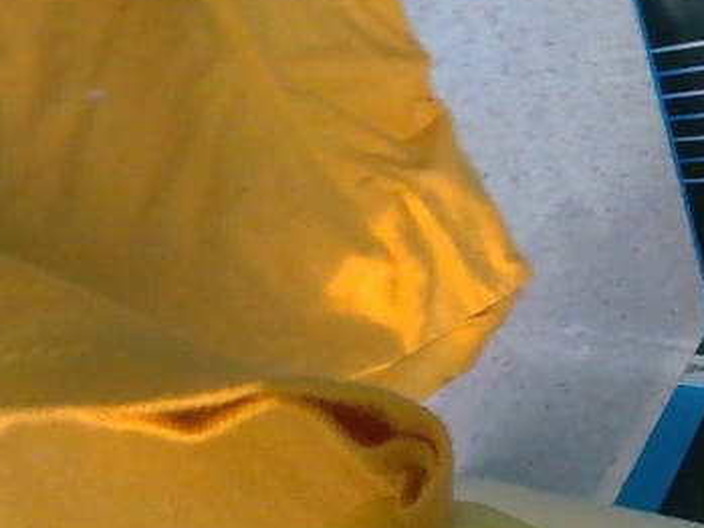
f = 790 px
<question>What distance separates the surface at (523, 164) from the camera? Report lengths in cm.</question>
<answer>42.9 centimeters or so.</answer>
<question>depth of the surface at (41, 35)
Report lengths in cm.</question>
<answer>That's 24.4 centimeters.</answer>
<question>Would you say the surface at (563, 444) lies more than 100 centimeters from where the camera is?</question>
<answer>no</answer>
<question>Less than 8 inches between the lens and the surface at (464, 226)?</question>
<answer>no</answer>
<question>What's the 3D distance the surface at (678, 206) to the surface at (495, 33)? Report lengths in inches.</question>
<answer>Looks like 9.8 inches.</answer>
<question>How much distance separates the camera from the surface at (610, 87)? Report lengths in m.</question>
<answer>Estimated at 0.493 meters.</answer>
